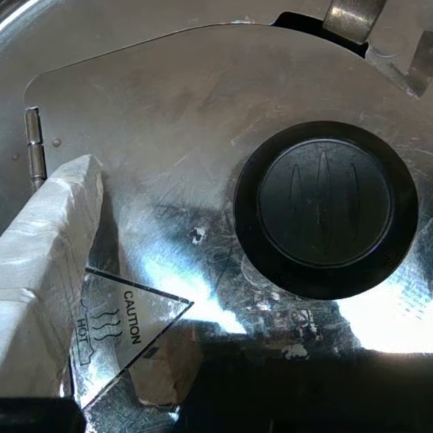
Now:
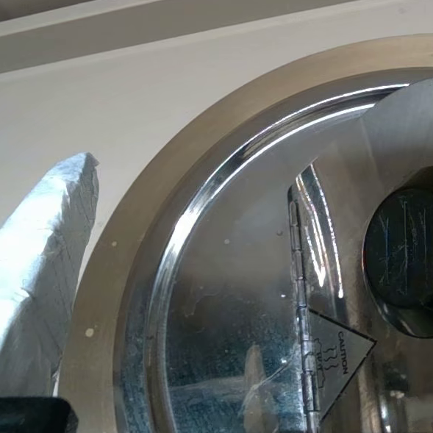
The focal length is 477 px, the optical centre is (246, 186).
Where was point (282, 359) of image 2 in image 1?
hidden
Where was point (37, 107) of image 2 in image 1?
out of view
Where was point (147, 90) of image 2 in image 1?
out of view
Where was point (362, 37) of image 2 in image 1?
out of view
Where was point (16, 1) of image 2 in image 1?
out of view
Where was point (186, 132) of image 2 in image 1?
out of view
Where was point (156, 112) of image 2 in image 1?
out of view
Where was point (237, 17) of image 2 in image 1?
out of view
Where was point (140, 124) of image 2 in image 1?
out of view
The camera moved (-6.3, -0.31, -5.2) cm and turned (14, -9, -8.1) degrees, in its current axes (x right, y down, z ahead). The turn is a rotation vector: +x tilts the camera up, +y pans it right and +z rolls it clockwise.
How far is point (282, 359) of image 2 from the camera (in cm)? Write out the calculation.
Match in image 1: hidden, so can't triangulate
Depth ≈ 18.2 cm
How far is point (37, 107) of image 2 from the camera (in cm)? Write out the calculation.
Match in image 1: out of view, so can't triangulate
Depth ≈ 29.2 cm
